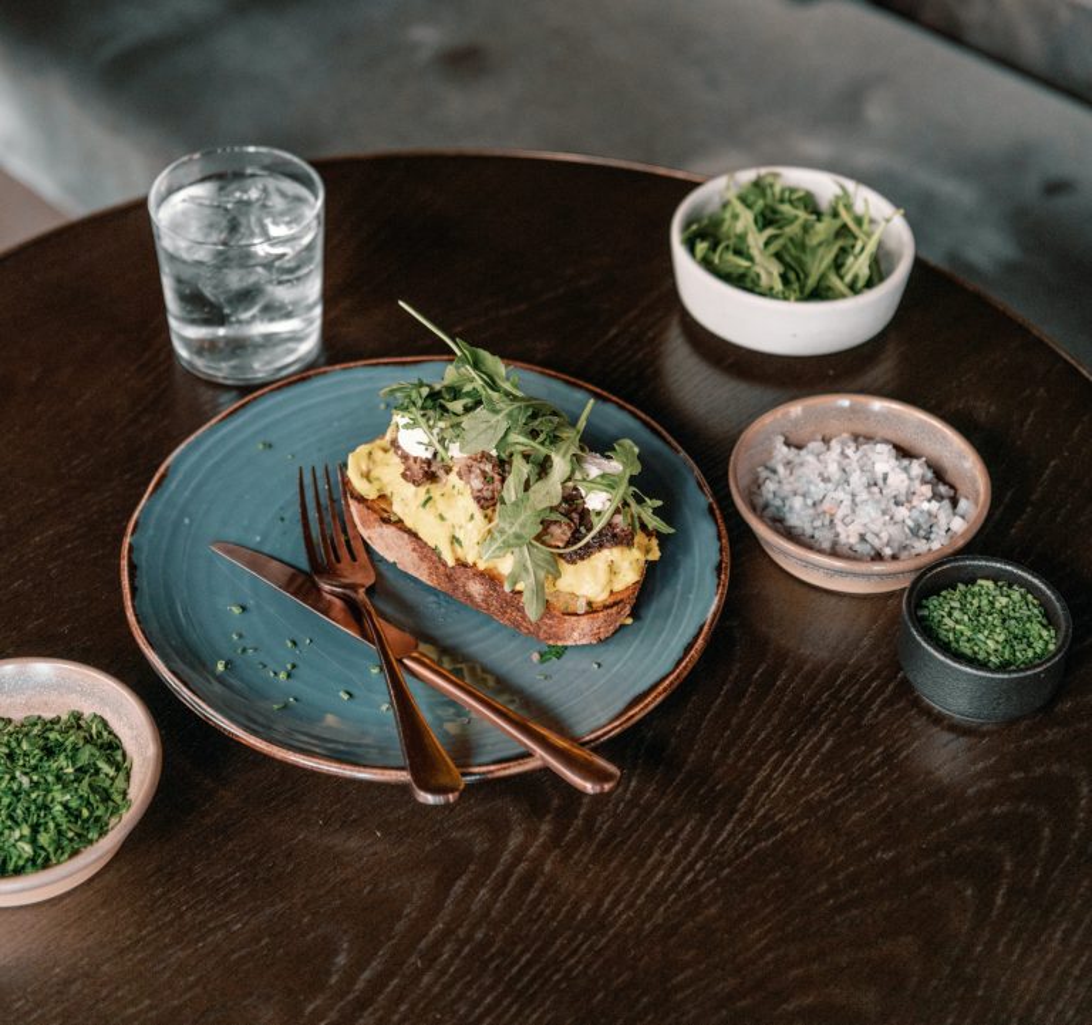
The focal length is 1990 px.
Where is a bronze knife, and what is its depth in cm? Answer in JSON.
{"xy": [434, 673], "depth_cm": 86.7}
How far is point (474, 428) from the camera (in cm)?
88.1
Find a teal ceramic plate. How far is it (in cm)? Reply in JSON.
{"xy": [322, 663], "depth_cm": 88.6}
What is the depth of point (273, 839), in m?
0.827
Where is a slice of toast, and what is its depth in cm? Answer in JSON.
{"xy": [486, 583], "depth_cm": 89.6}
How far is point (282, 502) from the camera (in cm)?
96.1
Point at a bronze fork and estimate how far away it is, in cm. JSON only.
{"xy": [353, 585], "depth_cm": 91.3}
